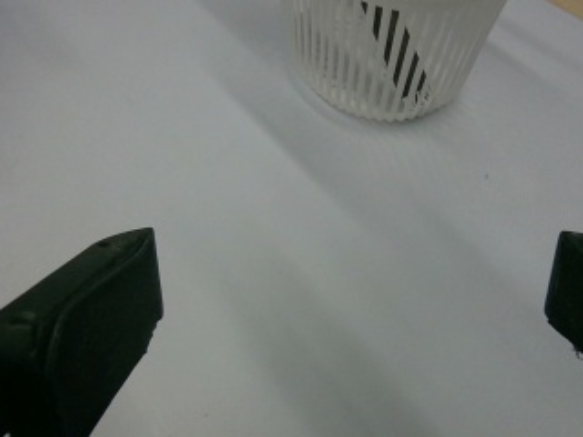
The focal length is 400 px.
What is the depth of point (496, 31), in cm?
28.8
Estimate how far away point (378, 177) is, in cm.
23.2
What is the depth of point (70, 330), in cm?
5.8
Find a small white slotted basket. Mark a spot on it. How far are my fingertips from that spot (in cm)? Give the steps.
Where the fingertips would meet: at (349, 248), depth ≈ 11.2 cm
Small white slotted basket: at (385, 51), depth ≈ 20.5 cm
Ahead = object depth − fingertip depth = 20.5 − 11.2 = 9.3 cm
Right of the fingertips ≈ 2.6 cm
Down from the fingertips ≈ -9.5 cm
Distance = √(ahead² + right² + down²) = √(9.3² + 2.6² + (-9.5)²) = 13.5 cm
